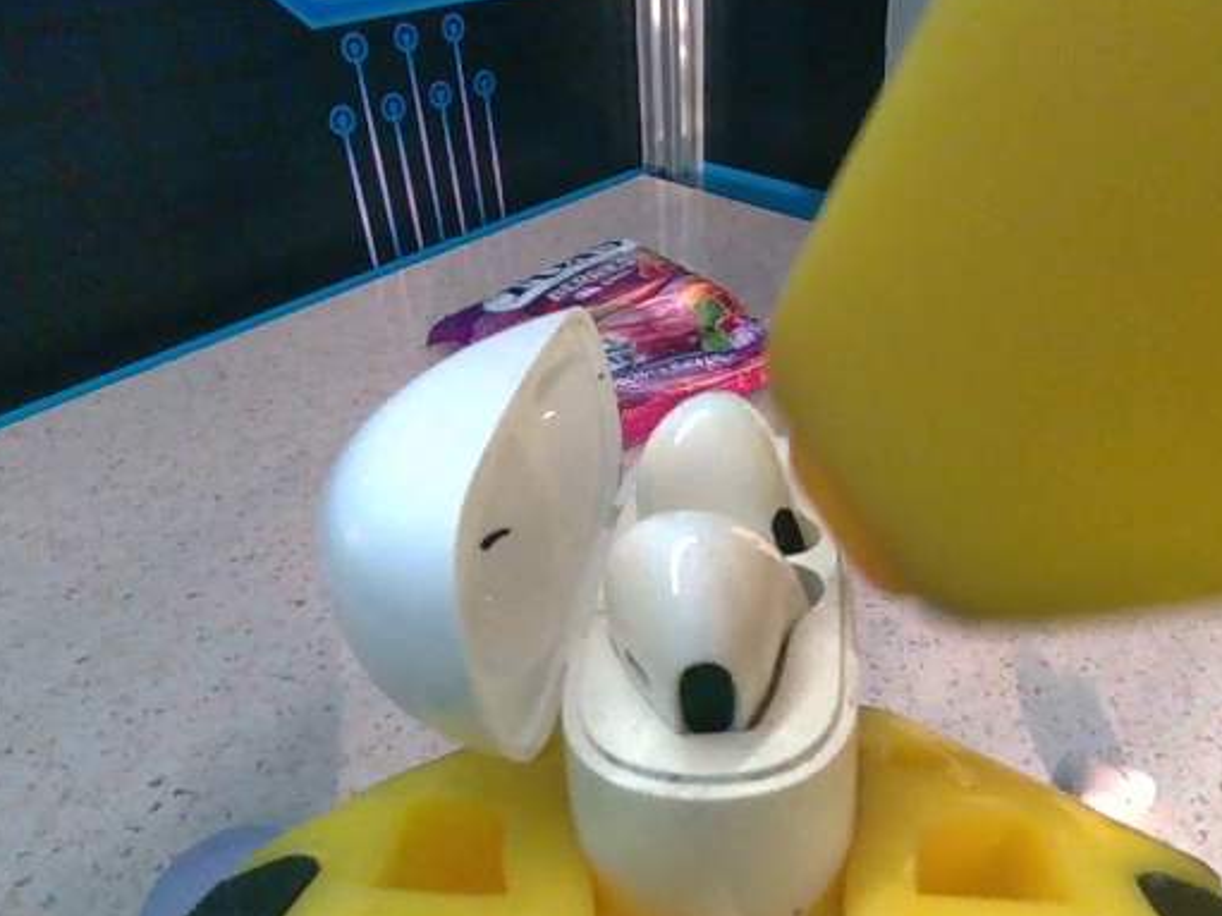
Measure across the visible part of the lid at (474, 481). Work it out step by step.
Real size ≈ 3.1 cm
Endpoints: (411, 714), (516, 329)
Size in pixels = sqrt((516 - 411)^2 + (714 - 329)^2) = 399 px
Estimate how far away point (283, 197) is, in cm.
55.2
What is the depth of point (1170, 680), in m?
0.313
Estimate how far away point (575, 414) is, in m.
0.083
